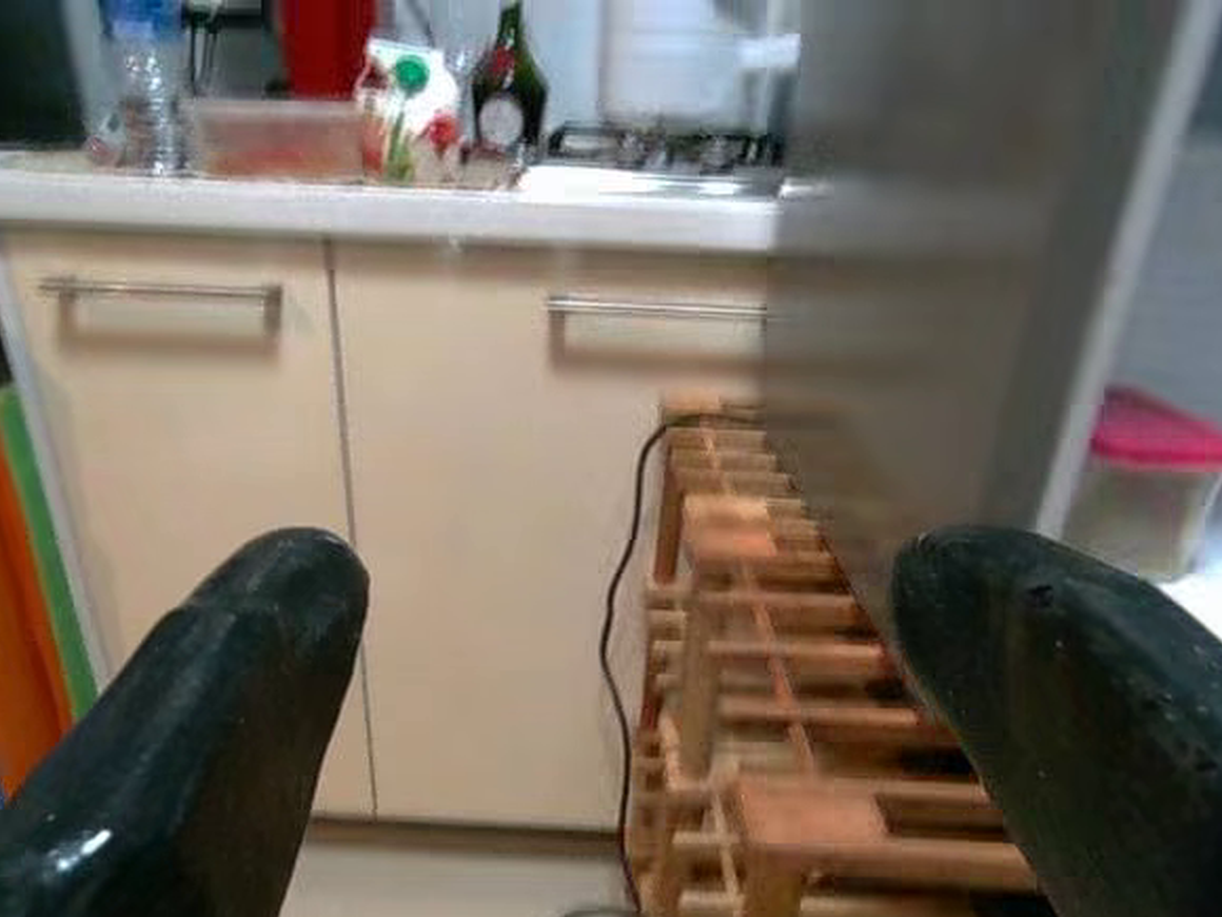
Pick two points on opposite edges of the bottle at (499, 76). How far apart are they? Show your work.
Actual span ≈ 8.4 cm
Edge pixels: (475, 76), (542, 76)
Apparent span = 542 − 475 = 67 px
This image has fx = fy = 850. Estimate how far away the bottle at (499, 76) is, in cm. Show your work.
Depth = focal length × actual span ÷ apparent span = 850 × 8.4 ÷ 67 = 106.6 cm
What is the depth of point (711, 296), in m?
0.72
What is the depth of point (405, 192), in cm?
68.3
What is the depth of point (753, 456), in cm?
65.1
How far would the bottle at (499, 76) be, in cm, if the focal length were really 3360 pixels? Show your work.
Depth = focal length × actual span ÷ apparent span = 3360 × 8.4 ÷ 67 = 421.3 cm
